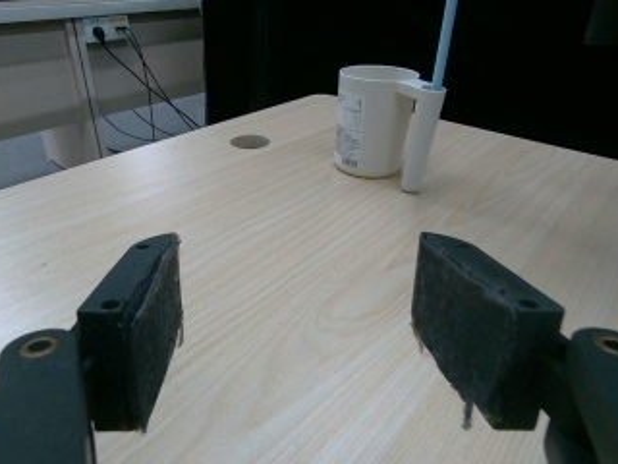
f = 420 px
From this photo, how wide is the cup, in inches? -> 3.5 in
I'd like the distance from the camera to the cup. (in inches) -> 14.9 in
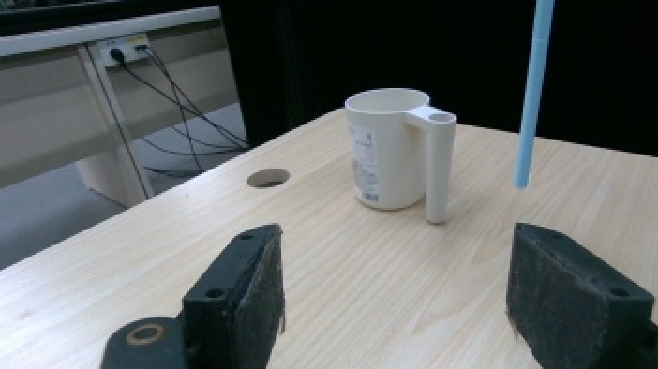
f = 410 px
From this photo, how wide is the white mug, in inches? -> 3.4 in
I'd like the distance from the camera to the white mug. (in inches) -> 13.3 in
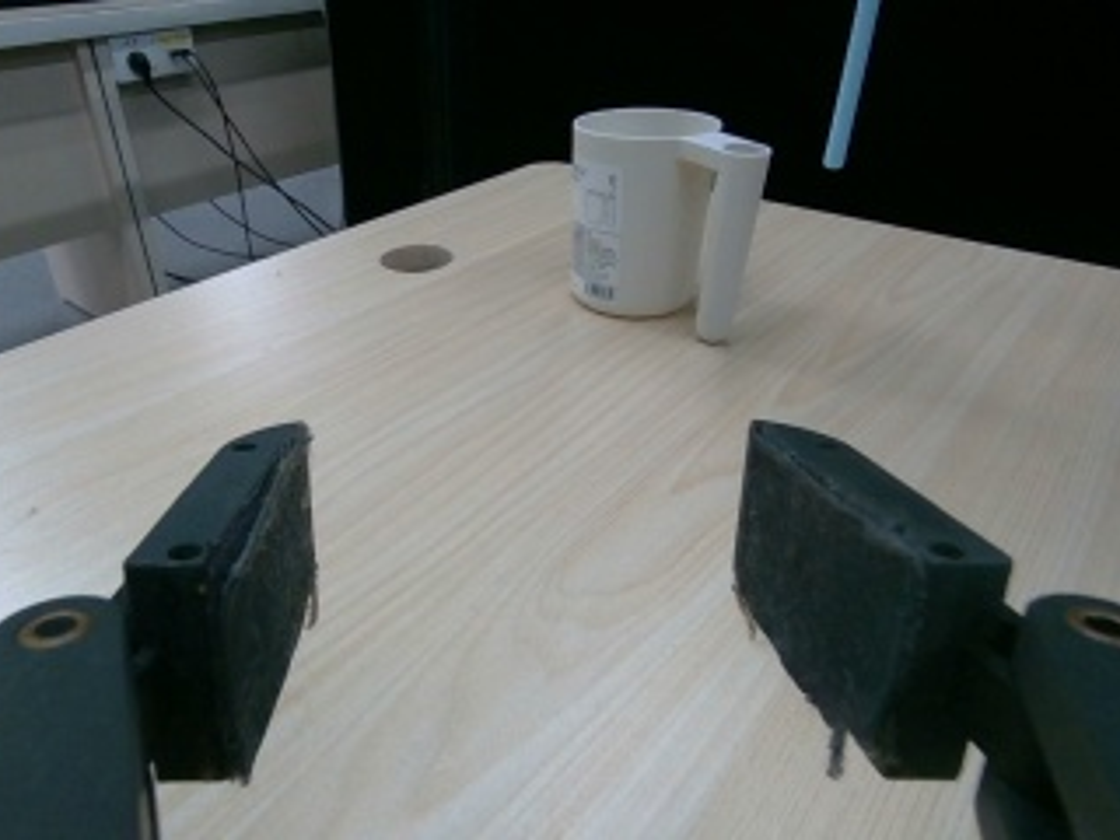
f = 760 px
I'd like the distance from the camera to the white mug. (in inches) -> 14.5 in
